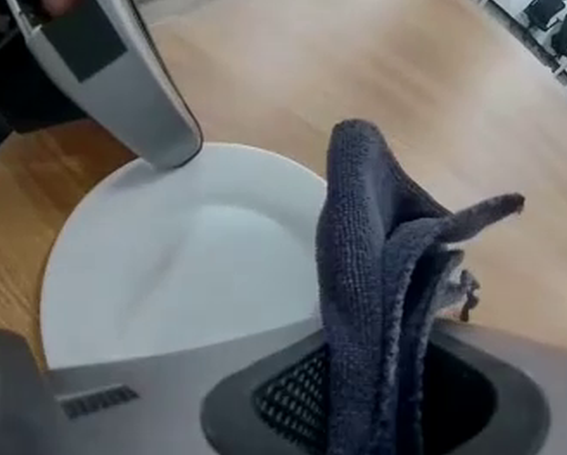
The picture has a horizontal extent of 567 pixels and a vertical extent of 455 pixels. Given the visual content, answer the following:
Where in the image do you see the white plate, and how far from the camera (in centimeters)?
(191, 249), 12.5 centimeters

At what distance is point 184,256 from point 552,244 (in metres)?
0.288

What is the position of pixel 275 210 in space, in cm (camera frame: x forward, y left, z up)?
(13.2, 0.4, 0.8)

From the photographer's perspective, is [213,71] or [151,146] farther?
[213,71]

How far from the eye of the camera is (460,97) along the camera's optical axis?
20.1cm

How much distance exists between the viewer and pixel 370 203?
0.275ft

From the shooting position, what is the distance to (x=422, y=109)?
0.182m

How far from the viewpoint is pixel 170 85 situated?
0.098 metres

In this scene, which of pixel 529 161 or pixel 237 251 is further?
pixel 529 161

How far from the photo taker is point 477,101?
20.6 centimetres

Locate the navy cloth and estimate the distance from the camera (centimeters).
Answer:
(372, 249), 8.0 centimeters

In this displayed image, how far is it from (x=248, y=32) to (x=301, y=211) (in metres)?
0.152

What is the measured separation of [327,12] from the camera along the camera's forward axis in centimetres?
20.5

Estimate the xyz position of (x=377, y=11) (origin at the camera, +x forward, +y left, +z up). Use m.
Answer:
(0.225, -0.089, 0.246)

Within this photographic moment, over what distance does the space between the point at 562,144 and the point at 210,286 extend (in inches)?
18.45

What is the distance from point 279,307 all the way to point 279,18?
0.220 meters

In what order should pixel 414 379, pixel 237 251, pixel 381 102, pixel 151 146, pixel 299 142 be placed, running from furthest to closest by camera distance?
1. pixel 381 102
2. pixel 299 142
3. pixel 237 251
4. pixel 151 146
5. pixel 414 379

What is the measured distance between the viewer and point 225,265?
0.125 meters

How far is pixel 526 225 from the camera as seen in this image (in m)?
0.161
